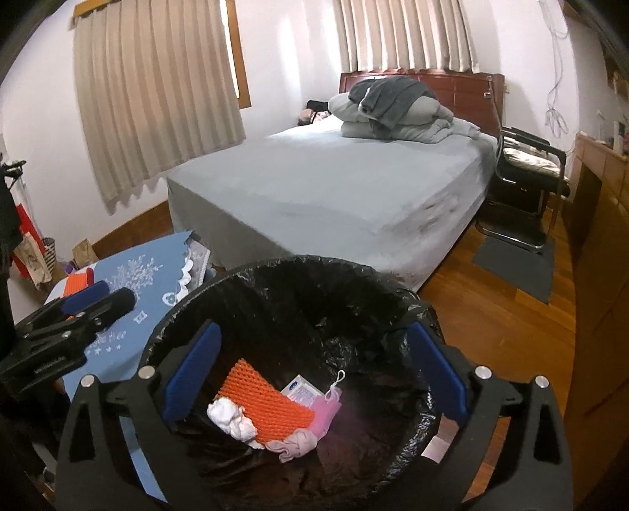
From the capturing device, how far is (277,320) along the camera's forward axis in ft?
1.132

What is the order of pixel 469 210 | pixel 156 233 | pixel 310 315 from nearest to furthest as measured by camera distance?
pixel 310 315
pixel 469 210
pixel 156 233

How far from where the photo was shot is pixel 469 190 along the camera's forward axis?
3.086ft

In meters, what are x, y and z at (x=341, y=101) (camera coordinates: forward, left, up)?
(1.330, -0.167, 1.020)

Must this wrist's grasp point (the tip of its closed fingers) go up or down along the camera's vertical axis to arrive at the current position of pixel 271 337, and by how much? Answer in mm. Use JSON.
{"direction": "down", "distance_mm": 82}

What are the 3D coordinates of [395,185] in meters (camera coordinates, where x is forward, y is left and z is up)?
(0.662, -0.233, 0.214)

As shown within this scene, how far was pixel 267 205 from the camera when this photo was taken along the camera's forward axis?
670 mm

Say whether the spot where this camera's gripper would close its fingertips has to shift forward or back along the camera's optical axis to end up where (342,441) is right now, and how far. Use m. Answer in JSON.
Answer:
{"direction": "forward", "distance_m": 0.109}

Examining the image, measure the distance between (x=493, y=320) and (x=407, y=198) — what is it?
608 millimetres

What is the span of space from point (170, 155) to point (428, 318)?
2.325 meters

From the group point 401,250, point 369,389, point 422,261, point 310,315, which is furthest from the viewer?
point 422,261

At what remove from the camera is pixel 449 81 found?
140.7cm

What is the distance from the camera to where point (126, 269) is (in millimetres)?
423

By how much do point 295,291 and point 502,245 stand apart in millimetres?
1280

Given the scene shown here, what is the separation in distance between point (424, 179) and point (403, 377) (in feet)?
2.197

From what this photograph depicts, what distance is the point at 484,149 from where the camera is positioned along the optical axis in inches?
44.78

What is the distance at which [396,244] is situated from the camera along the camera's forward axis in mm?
566

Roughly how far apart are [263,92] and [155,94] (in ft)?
4.006

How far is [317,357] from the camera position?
34.7 centimetres

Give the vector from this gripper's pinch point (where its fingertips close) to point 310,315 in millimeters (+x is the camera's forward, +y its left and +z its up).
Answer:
(227, 9, -50)

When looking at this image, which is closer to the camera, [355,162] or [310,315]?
[310,315]

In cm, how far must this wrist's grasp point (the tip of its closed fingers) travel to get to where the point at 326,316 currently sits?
22.8

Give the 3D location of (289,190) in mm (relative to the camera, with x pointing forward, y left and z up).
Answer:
(722, 82, 210)

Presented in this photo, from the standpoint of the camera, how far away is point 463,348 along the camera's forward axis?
0.671 metres

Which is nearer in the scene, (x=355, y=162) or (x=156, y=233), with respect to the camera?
(x=355, y=162)

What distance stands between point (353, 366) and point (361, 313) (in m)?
0.084

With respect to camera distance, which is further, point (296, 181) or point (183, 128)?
point (183, 128)
